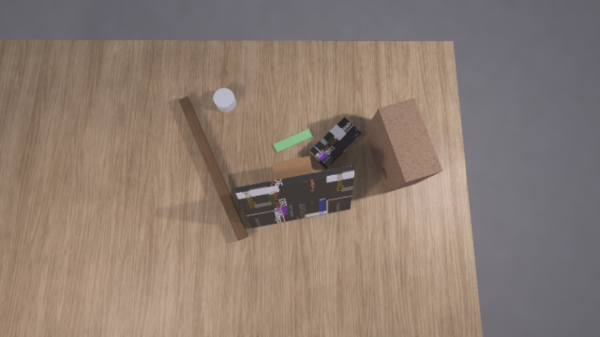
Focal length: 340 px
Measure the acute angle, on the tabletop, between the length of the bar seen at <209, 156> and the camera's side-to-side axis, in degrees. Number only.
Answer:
65
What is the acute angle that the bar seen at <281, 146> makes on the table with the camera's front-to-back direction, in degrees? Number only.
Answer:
65
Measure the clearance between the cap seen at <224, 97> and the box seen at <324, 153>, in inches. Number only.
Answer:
6.4
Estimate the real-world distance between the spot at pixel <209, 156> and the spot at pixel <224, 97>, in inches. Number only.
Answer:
4.3
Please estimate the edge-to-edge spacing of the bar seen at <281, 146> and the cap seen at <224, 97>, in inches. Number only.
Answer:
4.0
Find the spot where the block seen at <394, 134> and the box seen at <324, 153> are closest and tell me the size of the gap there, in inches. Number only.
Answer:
0.4
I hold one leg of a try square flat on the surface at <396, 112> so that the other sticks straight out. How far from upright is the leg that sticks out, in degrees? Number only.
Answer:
0
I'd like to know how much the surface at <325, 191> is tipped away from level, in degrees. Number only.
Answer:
67
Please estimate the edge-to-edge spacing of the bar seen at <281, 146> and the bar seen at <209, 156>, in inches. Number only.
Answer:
4.1
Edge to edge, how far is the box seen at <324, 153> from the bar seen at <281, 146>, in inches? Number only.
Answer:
0.7
